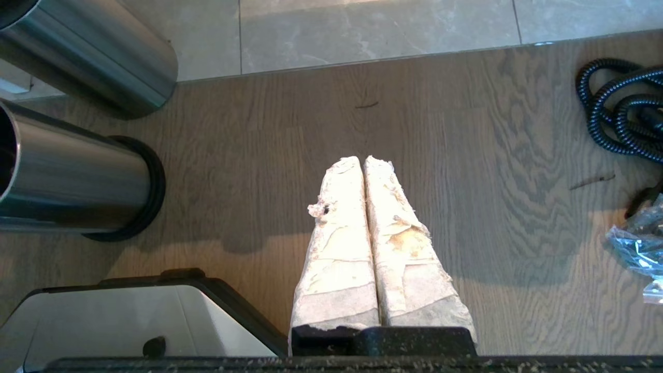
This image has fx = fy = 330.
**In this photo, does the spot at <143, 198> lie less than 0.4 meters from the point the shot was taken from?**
nope

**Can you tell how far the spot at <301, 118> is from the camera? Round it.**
around 0.72 meters

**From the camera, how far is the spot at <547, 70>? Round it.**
around 0.69 meters

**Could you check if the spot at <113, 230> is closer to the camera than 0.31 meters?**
nope

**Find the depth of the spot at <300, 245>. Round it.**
around 0.68 meters

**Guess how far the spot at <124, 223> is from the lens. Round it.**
around 0.66 meters

